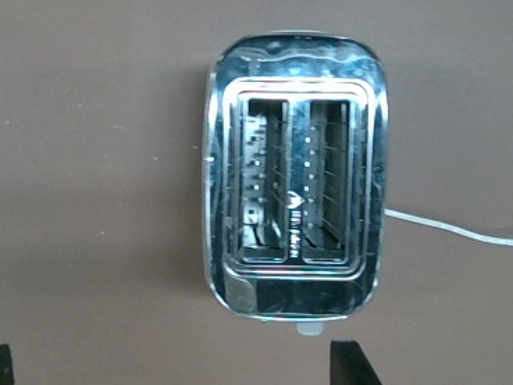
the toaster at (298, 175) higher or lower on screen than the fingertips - higher
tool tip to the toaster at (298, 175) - 30.7 cm
